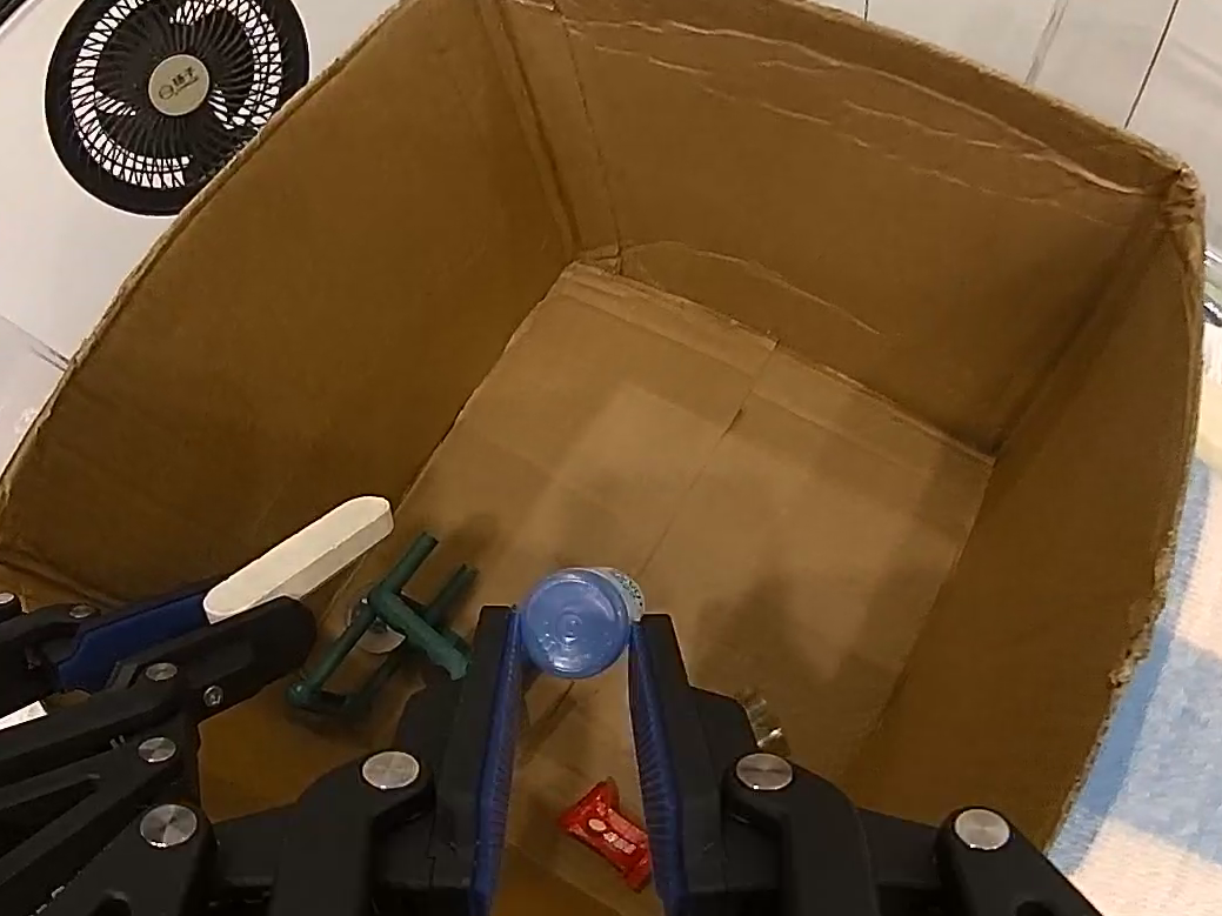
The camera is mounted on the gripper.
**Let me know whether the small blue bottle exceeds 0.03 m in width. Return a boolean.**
false

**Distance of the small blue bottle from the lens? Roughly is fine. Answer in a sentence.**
That's 0.12 m.

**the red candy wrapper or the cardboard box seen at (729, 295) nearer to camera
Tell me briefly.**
The red candy wrapper, by the look of it.

